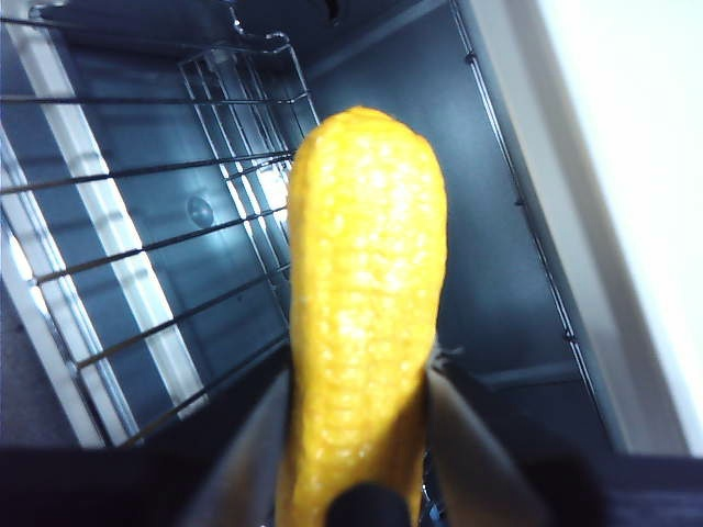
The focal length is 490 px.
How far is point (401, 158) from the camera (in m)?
0.105
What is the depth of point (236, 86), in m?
0.300
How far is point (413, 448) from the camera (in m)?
0.116
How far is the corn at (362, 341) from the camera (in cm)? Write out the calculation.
Actual size ≈ 8.2 cm
Edge pixels: (356, 483), (372, 110)
Size in the image = √((372 − 356)² + (483 − 110)²) = 373 px
Depth = focal length × actual size / size in the image = 490 × 8.2 / 373 = 10.8 cm
